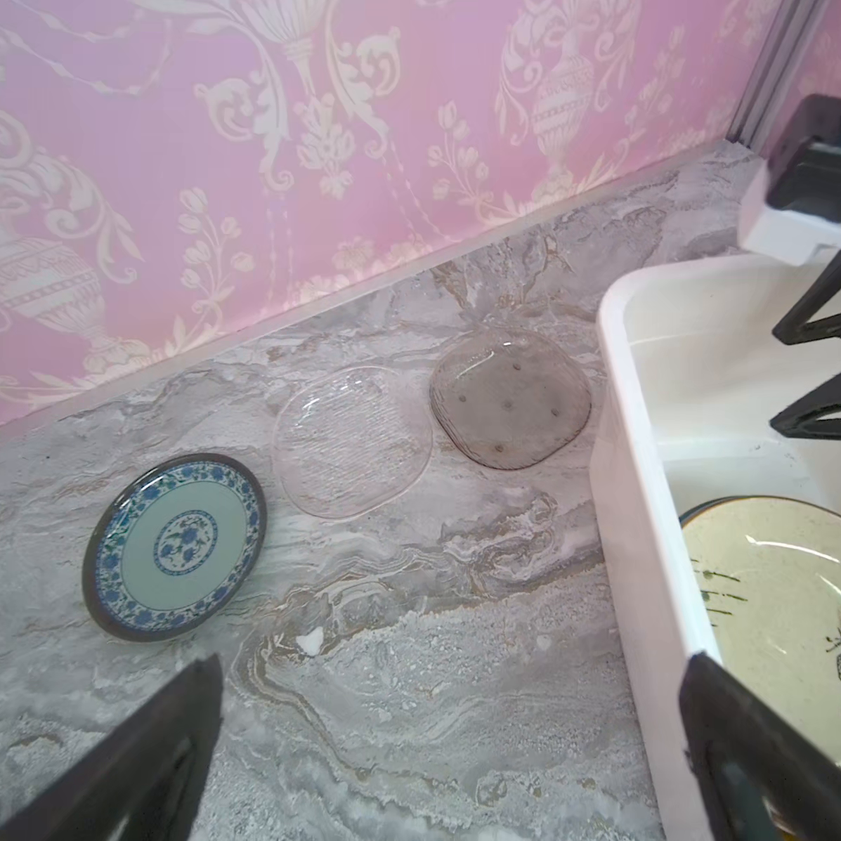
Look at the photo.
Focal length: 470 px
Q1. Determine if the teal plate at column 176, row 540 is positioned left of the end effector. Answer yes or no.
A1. Yes

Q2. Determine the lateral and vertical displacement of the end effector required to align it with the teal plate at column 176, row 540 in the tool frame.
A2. Left 23.8 centimetres and down 19.1 centimetres

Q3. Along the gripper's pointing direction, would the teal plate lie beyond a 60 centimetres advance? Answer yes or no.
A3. No

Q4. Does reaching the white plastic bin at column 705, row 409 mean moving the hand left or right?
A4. right

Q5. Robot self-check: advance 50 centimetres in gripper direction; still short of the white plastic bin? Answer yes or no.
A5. No

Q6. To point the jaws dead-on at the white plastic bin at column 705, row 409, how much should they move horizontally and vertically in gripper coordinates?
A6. Right 21.6 centimetres and down 9.0 centimetres

